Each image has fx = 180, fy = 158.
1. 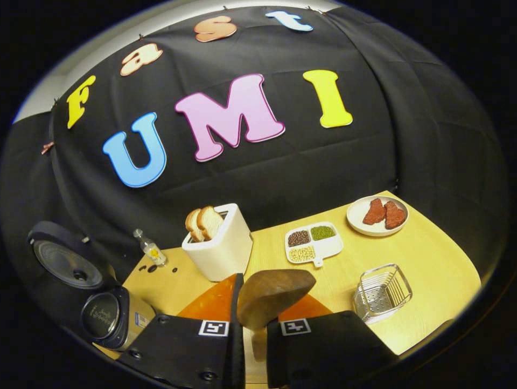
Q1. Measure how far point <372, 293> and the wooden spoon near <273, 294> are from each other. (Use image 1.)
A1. ~11.1 in

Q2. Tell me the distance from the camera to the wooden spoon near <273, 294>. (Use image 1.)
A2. ~2.4 in

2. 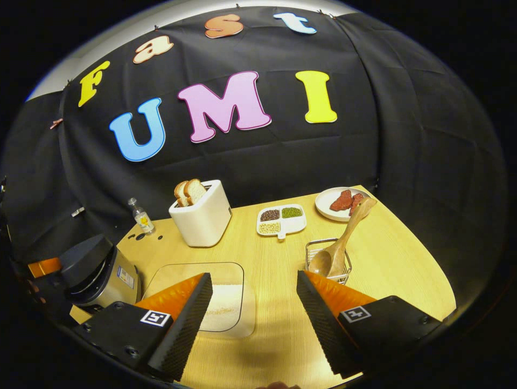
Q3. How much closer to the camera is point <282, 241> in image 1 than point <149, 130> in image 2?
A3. 3.2 in

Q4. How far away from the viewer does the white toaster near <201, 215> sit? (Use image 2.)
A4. ~18.8 in

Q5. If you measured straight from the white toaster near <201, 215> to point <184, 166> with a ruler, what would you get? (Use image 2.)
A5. ~14.6 in

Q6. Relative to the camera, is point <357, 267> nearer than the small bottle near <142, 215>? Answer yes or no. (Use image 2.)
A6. yes

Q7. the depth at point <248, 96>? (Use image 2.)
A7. ~24.7 in

